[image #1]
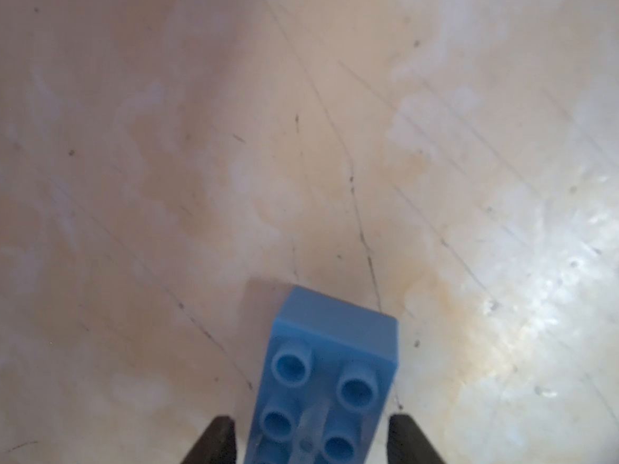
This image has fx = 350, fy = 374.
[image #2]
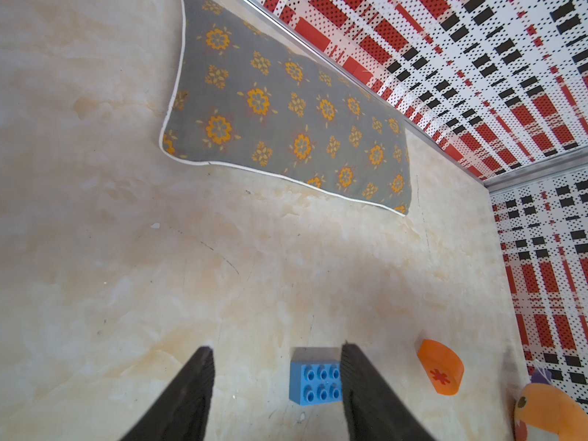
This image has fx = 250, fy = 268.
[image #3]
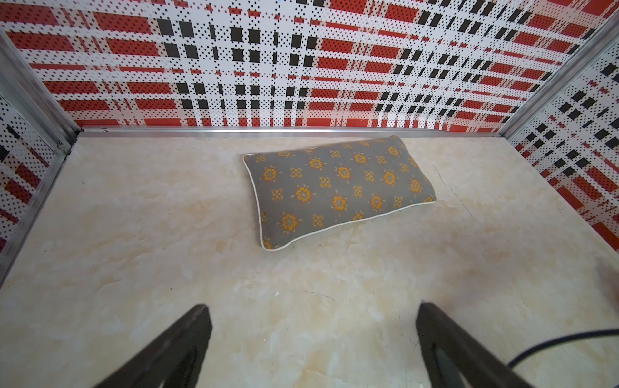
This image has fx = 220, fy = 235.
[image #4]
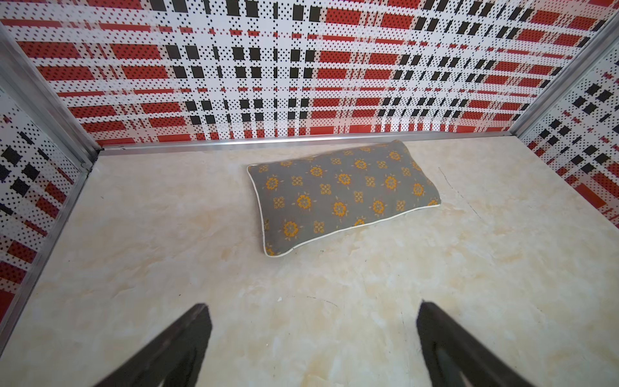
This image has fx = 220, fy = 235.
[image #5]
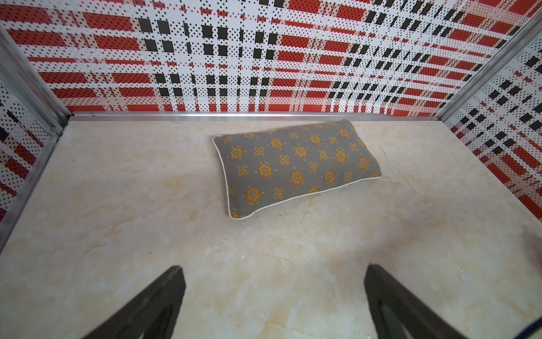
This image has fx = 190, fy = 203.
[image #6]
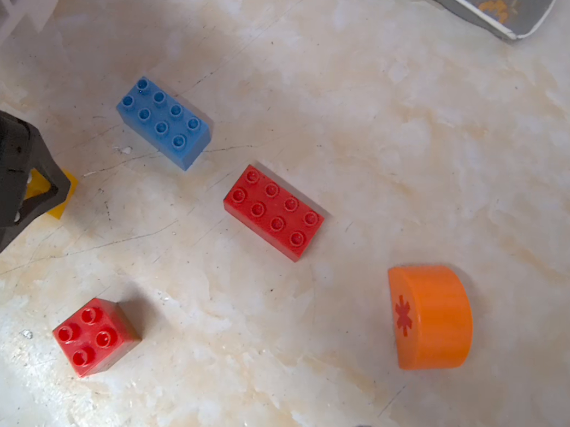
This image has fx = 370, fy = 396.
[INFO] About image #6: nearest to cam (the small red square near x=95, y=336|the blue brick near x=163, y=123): small red square
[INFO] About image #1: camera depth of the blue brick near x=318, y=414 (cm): 8.8
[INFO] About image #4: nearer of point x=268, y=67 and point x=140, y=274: point x=140, y=274
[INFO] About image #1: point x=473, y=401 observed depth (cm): 10.0
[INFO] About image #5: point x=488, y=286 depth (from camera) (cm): 37.2
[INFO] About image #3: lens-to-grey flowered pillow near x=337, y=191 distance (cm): 37.3
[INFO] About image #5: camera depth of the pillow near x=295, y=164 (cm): 37.7
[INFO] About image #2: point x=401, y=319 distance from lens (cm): 37.6
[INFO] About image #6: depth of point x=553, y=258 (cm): 29.0
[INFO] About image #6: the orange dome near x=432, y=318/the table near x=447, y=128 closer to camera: orange dome
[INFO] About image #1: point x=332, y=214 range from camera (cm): 9.6
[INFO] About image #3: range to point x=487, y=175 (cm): 57.9
